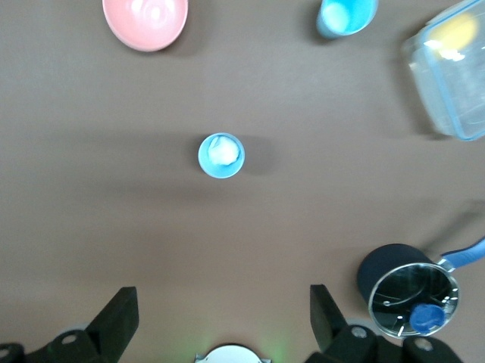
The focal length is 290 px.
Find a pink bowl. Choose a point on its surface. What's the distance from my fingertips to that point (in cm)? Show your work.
Where the fingertips would meet: pixel (225, 289), depth ≈ 16.4 cm
Pink bowl: pixel (147, 26), depth ≈ 50.5 cm
Ahead = object depth - fingertip depth = 50.5 - 16.4 = 34.1 cm
Right of the fingertips ≈ -15.7 cm
Down from the fingertips ≈ -33.2 cm
Total distance = √(ahead² + right² + down²) = √(34.1² + (-15.7)² + (-33.2)²) = 50.1 cm
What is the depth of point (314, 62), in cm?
52.5
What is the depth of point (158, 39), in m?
0.505
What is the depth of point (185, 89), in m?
0.541
